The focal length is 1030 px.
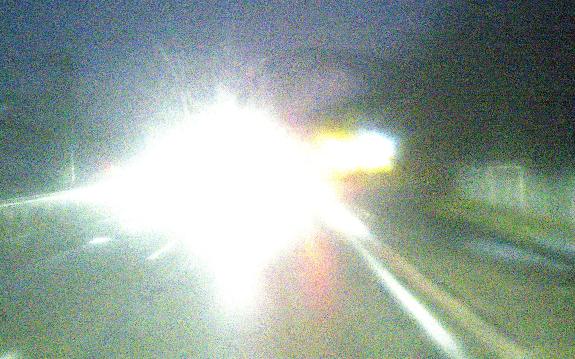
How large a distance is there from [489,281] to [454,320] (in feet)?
6.98

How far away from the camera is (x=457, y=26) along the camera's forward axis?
3421 cm

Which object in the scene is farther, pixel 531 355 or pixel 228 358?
pixel 228 358

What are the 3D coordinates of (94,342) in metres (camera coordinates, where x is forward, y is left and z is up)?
(9.05, 1.68, -1.46)

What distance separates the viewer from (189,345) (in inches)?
339

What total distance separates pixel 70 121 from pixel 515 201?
21.9 m

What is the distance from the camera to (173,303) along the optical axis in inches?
442

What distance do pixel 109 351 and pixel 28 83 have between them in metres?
34.5

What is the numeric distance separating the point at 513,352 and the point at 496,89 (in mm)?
26009

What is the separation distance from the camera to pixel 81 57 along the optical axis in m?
41.2

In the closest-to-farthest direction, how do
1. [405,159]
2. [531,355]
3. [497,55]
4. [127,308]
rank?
[531,355] → [127,308] → [497,55] → [405,159]

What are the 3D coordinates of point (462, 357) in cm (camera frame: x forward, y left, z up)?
(811, -140, -143)

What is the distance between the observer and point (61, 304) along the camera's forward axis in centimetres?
1139

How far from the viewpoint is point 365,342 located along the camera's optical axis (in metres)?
8.92

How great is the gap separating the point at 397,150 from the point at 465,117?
29730mm

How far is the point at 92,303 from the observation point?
37.8 feet

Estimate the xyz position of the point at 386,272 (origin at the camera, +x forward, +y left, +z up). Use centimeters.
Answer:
(1467, -144, -138)

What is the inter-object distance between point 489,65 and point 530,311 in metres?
23.6

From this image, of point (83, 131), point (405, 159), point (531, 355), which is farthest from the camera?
point (405, 159)

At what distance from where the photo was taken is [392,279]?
1349cm

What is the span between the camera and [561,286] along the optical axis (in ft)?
35.3

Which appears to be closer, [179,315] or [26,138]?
[179,315]

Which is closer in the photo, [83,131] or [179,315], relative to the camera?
[179,315]
